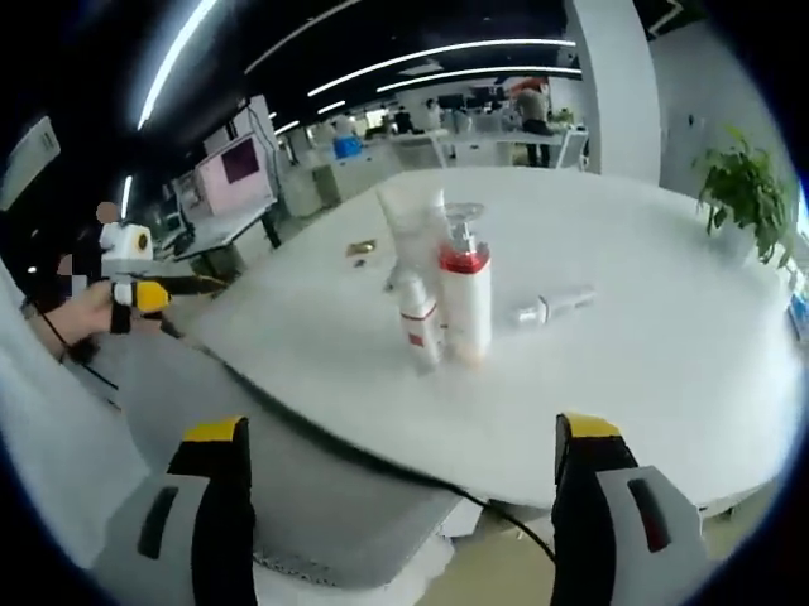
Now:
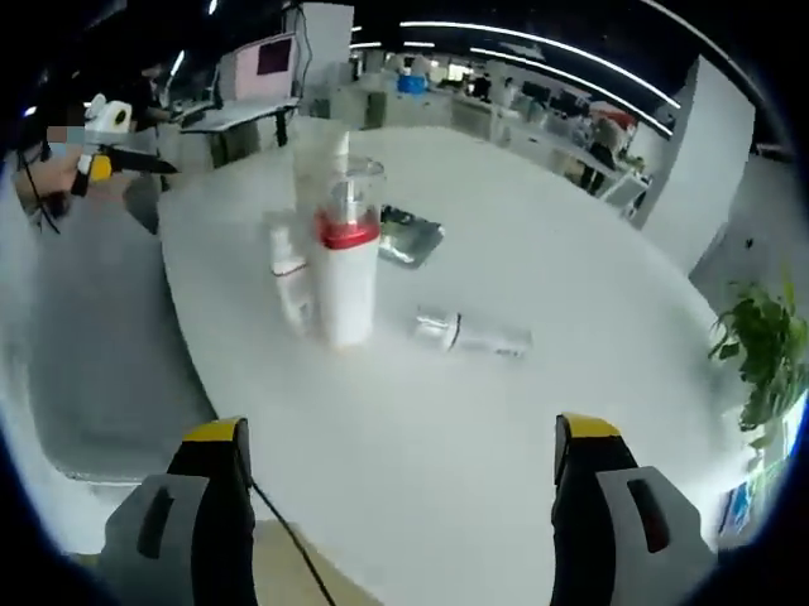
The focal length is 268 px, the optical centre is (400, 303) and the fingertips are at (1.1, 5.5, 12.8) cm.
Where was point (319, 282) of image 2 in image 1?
[452, 310]
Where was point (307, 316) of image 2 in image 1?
[441, 345]
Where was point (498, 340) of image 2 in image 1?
[573, 298]
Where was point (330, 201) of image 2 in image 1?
[453, 241]
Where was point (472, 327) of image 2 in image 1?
[553, 298]
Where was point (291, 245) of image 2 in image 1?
[424, 289]
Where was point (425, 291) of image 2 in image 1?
[506, 291]
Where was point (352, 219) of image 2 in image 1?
[472, 249]
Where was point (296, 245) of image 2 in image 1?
[427, 288]
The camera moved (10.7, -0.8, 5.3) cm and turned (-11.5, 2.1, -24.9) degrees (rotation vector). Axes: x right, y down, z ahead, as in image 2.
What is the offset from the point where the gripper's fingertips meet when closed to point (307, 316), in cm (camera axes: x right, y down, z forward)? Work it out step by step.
Match in image 1: (441, 345)
Lens distortion: small
Without the rotation = (441, 345) rotated by (11.5, -2.1, 24.9) degrees = (421, 303)
Parallax in x = 421 − 307 = 114 px
Pixels from centre = 421 − 400 = 21 px
Depth = (focal length × move right − pixels from centre × move ahead) ÷ parallax = (268 × 10.7 − 21 × 5.3) ÷ 114 = (2867.6 − 111.3) ÷ 114 = 2756.3 ÷ 114 = 24.2 cm
Right of the camera ≈ -8.8 cm
Down from the camera ≈ 1.2 cm
From the fingertips = (right, down, depth) − fingertips = (-8.8, 1.2, 24.2) − (1.1, 5.5, 12.8) = (-9.9, -4.3, 11.4) cm
Between the fingers? no
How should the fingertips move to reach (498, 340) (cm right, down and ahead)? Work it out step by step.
Match in image 1: (573, 298)
Lens distortion: too large to triangulate
Depth ≈ 24.1 cm
Right of the camera ≈ 9.3 cm
Down from the camera ≈ 3.5 cm
From the fingertips = (right, down, depth) − fingertips = (9.3, 3.5, 24.1) − (1.1, 5.5, 12.8) = (8.2, -2.0, 11.3) cm
Between the fingers? no
